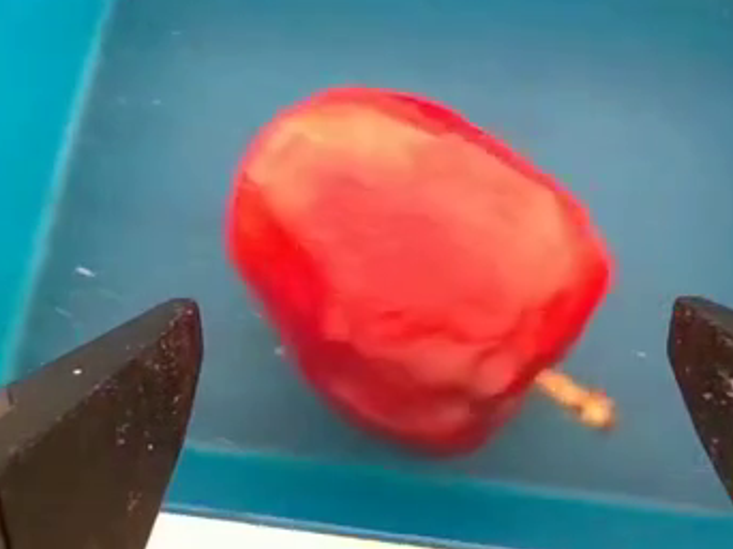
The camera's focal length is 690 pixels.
Prompt: i need to know: does the tray at (22, 95) go farther from the camera or closer to the camera when it's moved to the apple at (416, 266)?
[A] farther [B] closer
Response: B

Prompt: With the tray at (22, 95) as reference, select right or left: where is the apple at (416, 266) in the image?
[A] right [B] left
Response: A

Prompt: is the tray at (22, 95) down or up from the apple at (416, 266) in the frame
[A] up [B] down
Response: A

